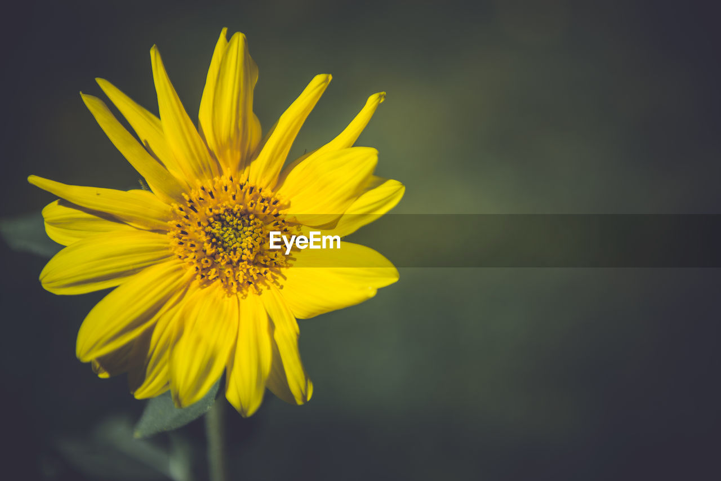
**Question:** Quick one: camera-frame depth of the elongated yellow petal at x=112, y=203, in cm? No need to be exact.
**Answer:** Estimated at 12 cm.

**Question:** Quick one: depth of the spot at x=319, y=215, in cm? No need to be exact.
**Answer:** Estimated at 13 cm.

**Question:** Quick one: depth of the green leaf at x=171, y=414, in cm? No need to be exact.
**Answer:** Estimated at 13 cm.

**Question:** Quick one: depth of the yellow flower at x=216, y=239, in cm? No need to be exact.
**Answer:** Estimated at 13 cm.

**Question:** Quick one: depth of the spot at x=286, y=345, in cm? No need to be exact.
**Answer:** Estimated at 12 cm.

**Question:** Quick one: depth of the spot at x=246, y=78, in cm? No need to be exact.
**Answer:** Estimated at 12 cm.

